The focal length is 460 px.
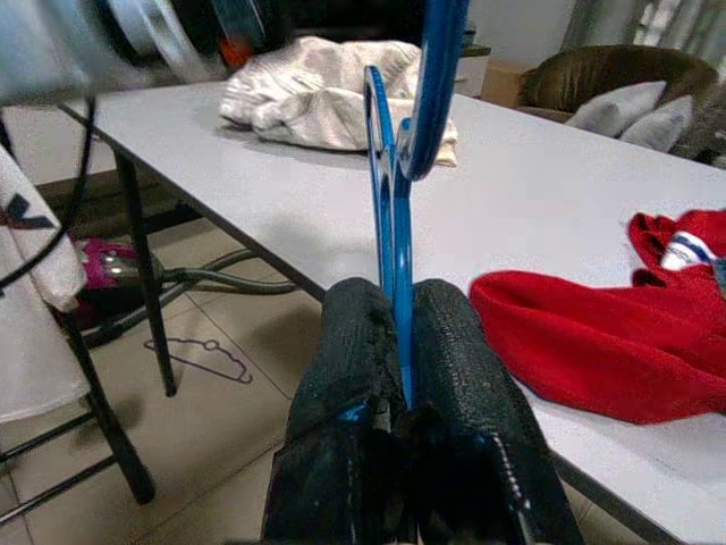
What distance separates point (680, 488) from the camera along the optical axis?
9.51 inches

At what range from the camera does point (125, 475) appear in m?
0.820

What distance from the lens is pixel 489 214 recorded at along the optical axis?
48.7 cm

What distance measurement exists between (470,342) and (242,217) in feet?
1.339

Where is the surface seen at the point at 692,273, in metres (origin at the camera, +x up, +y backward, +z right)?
(-0.003, -0.360, 0.260)

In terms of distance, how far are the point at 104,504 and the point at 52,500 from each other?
9.6cm

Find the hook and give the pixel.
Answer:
(437, 92)

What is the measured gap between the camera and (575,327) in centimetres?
27.9

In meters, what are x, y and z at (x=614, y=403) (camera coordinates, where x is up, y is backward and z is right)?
(-0.079, -0.270, 0.148)

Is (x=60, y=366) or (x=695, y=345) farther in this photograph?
(x=60, y=366)

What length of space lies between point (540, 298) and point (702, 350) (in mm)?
96

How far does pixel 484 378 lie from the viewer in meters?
0.064

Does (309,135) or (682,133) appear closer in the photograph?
(309,135)

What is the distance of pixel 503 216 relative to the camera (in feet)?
1.597

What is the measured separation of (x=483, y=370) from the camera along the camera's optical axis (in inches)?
2.56

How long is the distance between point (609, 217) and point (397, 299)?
1.652 ft

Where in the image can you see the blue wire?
(386, 193)

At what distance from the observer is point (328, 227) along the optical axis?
0.443 m

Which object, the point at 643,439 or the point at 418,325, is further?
the point at 643,439
